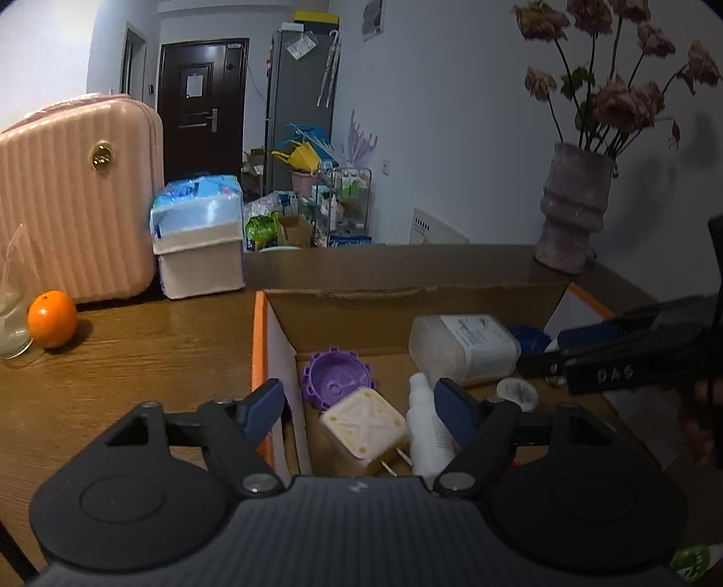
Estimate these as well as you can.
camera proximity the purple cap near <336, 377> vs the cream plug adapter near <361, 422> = The cream plug adapter
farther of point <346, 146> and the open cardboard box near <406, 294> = Point <346, 146>
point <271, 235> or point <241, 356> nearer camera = Point <241, 356>
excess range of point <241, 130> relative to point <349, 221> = 1.81 meters
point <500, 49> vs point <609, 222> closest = Point <609, 222>
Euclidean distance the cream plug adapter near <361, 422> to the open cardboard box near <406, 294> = 0.12 meters
